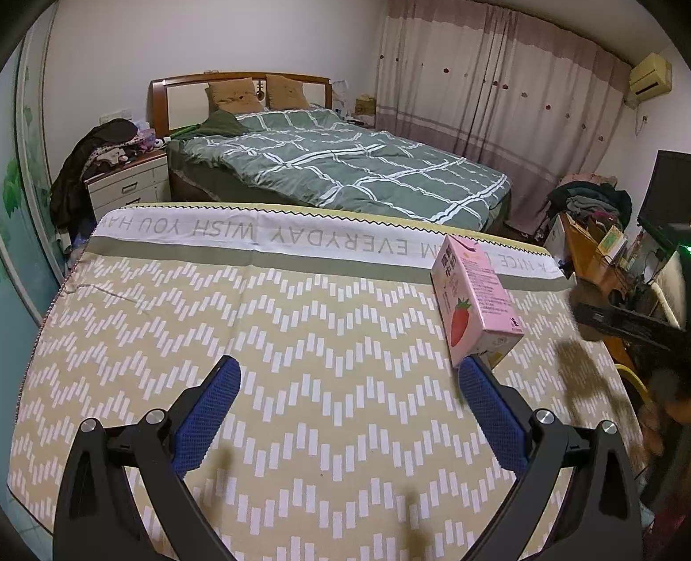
(1) Which is closer to where the photo was taken from, the nightstand seen at 128,188 or point 511,135? Use a full sentence. If something is missing from the image, reply "none".
Solution: In this photo, of the nightstand seen at 128,188 and point 511,135, the one closer to the camera is the nightstand seen at 128,188.
(2) From the camera's point of view, is point 371,280 more than 7 in away?
Solution: Yes.
(3) between point 285,427 and the green-quilted bed seen at 349,171 which is further from camera
Use a full sentence. If something is missing from the image, reply "none".
Solution: Depth comparison of point 285,427 and the green-quilted bed seen at 349,171: the farther is the green-quilted bed seen at 349,171.
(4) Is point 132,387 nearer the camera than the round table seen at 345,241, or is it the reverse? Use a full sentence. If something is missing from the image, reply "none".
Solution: none
